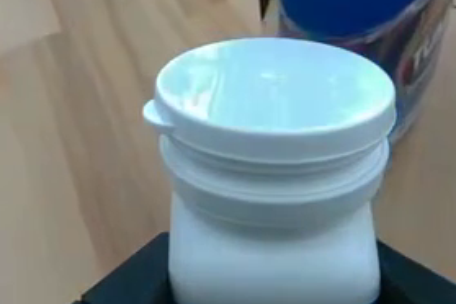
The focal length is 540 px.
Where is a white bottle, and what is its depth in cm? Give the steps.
Pixel: (270, 232)
Opposite edges: (170, 245), (376, 245)
Size in pixels = 376 − 170 = 206 px
Physical size ≈ 3.3 cm
Distance from the camera = focal length × physical size / size in pixels = 540 × 3.3 / 206 = 8.7 cm
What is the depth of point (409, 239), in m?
0.166
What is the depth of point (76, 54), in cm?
30.7
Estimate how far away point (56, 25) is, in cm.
32.6
